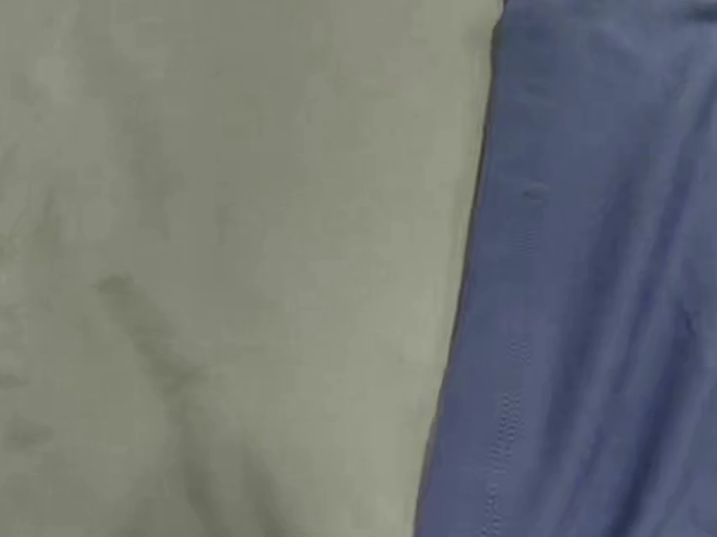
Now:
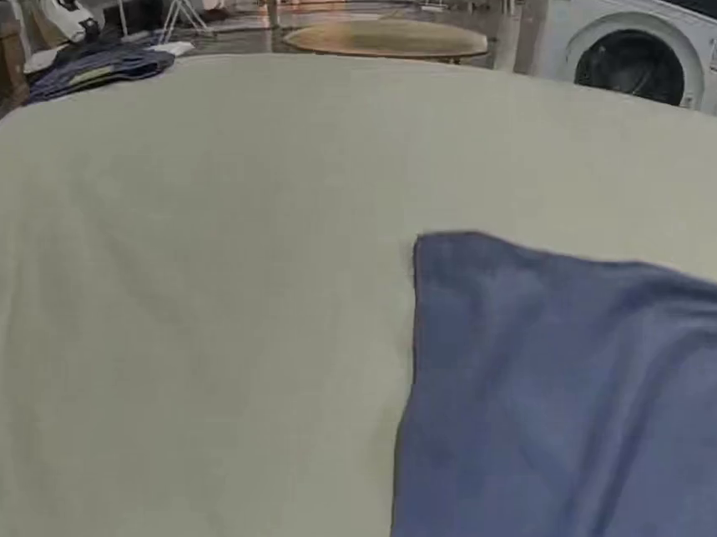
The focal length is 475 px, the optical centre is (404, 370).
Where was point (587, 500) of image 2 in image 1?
[680, 106]
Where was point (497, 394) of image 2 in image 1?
[585, 26]
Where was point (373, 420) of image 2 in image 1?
[468, 20]
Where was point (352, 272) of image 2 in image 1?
out of view
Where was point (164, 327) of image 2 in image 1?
out of view
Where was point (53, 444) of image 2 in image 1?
[132, 48]
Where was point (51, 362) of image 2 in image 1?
[133, 9]
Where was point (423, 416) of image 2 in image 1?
[517, 22]
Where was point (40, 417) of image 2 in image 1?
[119, 38]
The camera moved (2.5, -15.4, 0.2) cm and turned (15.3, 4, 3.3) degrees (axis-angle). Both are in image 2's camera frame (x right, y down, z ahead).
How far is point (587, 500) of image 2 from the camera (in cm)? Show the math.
In image 1: (680, 106)
Lens distortion: too large to triangulate
Estimated depth ~ 23.0 cm
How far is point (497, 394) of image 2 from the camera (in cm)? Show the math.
In image 1: (585, 26)
Lens distortion: too large to triangulate
Estimated depth ~ 26.7 cm
